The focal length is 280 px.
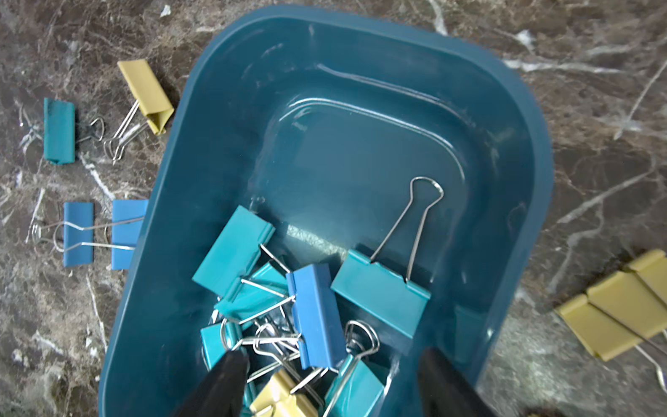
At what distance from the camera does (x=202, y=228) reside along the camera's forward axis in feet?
0.579

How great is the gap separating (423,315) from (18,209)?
39.2cm

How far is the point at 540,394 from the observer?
15.4 centimetres

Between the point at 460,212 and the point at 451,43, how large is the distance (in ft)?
0.277

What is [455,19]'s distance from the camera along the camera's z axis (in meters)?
0.168

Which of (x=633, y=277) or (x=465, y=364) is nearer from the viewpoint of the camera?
(x=465, y=364)

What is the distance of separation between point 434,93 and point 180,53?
205mm

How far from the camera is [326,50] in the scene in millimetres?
140

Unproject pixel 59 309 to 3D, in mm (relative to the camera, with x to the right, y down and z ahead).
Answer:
(-256, 88, 259)

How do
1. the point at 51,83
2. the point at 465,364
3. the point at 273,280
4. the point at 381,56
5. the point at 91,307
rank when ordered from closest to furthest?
1. the point at 465,364
2. the point at 381,56
3. the point at 273,280
4. the point at 91,307
5. the point at 51,83

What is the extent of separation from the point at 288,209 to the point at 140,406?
14.1 centimetres

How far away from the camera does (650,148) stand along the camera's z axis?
142 mm

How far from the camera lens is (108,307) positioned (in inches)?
9.53

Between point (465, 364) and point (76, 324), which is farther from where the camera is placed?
point (76, 324)

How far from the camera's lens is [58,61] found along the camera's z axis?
267mm

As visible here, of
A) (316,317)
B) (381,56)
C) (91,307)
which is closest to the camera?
(381,56)

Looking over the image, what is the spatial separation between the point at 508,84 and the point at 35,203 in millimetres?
397

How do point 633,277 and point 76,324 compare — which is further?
point 76,324

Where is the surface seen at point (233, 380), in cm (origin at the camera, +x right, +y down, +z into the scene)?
(-3.0, 4.8, 8.4)

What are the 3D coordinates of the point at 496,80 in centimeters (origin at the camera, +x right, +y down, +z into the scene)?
(5.8, -4.3, 10.2)

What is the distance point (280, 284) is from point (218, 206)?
62 millimetres

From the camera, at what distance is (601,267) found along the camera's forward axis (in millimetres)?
147

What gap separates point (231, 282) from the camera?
0.571 feet
